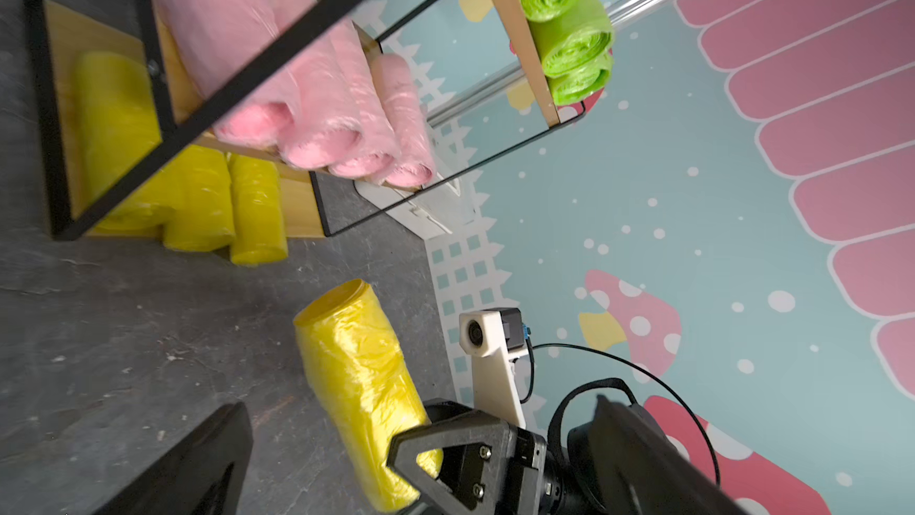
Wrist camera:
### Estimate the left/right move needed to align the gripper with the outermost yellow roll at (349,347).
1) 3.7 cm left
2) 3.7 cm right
1)

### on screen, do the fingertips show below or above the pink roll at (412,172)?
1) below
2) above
1)

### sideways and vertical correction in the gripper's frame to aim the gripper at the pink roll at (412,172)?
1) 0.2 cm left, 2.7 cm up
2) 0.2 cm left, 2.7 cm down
2)

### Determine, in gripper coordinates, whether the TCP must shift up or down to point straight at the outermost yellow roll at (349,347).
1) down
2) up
1)

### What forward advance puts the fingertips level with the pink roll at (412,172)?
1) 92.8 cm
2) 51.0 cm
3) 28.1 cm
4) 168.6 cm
3)

